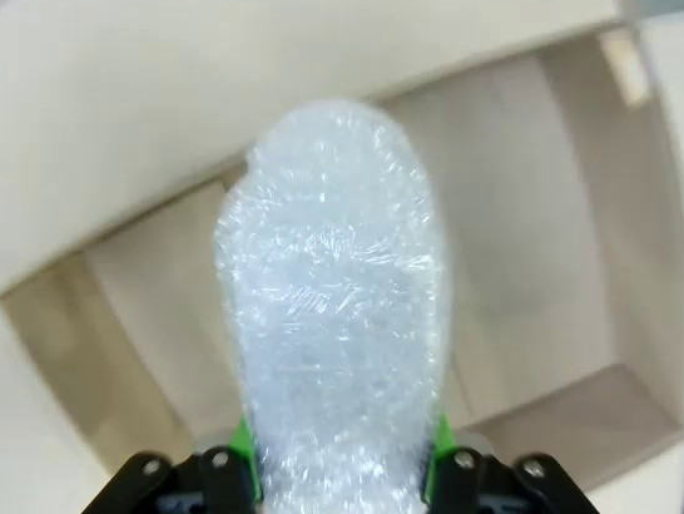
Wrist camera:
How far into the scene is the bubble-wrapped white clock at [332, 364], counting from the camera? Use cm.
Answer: 11.2 cm.
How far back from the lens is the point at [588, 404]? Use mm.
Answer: 290 mm.
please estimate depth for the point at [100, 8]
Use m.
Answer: 0.144 m.
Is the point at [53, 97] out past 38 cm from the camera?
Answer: No.
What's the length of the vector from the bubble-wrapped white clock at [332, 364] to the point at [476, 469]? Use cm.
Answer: 4.6 cm.
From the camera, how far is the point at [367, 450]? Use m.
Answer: 0.116 m.
